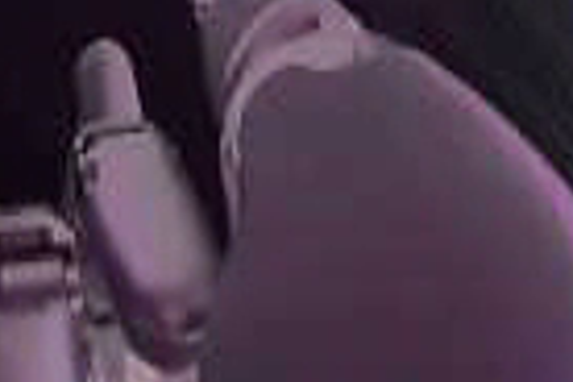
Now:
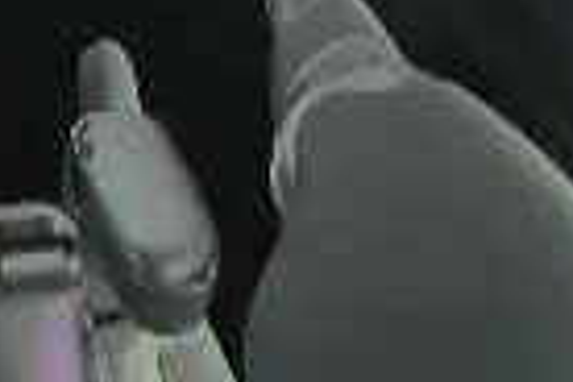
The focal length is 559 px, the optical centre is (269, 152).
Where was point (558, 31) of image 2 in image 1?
[546, 29]
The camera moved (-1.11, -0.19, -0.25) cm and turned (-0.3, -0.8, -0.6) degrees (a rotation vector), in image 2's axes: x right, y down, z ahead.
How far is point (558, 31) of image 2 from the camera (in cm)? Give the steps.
Same point in image 1: (546, 29)
Lens distortion: too large to triangulate
Estimated depth: about 186.1 cm
